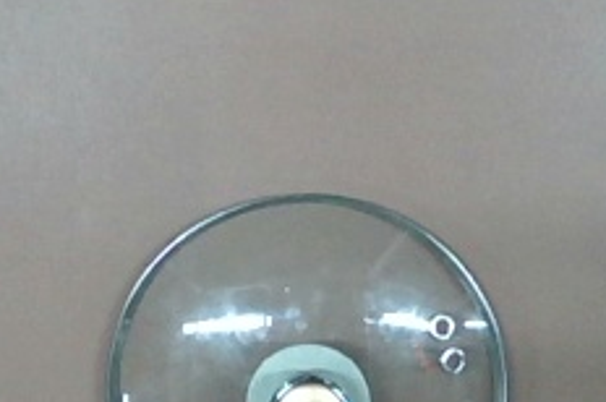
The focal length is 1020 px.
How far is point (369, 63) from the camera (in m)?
0.598
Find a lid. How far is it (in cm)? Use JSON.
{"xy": [306, 371], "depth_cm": 57.0}
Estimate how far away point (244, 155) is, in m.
0.606
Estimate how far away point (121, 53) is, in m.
0.604
